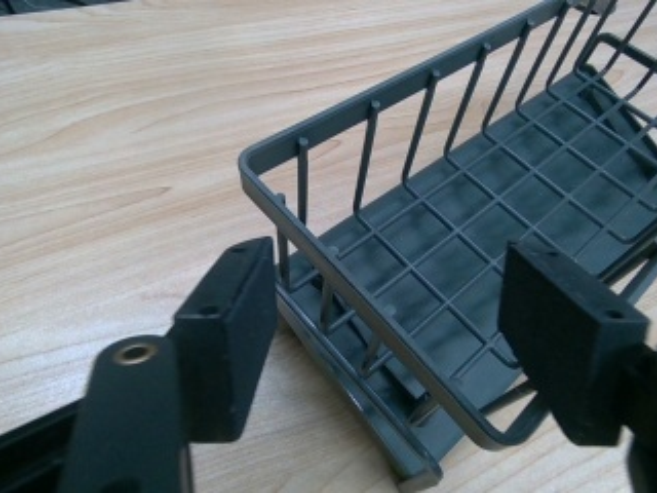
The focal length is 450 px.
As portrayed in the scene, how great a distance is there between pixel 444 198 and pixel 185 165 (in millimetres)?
138

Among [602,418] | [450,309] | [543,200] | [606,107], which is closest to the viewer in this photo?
[602,418]

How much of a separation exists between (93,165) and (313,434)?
0.583ft

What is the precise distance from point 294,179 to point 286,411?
121 millimetres

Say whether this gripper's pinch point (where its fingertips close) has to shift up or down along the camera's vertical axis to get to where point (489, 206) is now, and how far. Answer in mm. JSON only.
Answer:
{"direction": "up", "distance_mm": 26}

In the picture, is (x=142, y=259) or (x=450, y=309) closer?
(x=450, y=309)

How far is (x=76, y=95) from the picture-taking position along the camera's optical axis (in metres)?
0.266

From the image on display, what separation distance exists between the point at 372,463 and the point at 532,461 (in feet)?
0.214

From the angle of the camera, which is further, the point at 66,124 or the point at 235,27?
the point at 235,27

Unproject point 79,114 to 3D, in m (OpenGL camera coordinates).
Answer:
(-0.142, 0.075, -0.258)

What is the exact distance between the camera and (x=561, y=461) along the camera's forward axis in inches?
6.92

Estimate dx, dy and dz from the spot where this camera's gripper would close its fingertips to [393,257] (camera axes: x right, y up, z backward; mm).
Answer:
(12, 3, -71)

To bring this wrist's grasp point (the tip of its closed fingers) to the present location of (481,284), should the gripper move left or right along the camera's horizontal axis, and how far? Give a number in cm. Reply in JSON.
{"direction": "right", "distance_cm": 4.7}

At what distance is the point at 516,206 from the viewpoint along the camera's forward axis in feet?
0.669

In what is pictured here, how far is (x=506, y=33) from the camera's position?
163 millimetres

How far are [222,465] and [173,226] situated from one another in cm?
11.2

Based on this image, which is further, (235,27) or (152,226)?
(235,27)

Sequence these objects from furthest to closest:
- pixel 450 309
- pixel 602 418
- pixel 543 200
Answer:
1. pixel 543 200
2. pixel 450 309
3. pixel 602 418

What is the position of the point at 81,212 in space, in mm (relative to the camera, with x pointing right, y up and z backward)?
(-121, 17, -223)

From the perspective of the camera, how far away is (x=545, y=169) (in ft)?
0.716

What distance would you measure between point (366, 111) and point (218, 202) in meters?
0.128

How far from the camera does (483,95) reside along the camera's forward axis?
11.51 inches

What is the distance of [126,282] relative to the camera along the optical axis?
0.205 metres

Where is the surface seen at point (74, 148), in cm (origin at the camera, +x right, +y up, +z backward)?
(-13.6, 5.3, -24.5)

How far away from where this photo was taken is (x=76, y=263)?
8.21 inches

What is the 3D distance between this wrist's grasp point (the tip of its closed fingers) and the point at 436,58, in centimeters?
7.7

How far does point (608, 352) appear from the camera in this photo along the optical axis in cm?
6.6
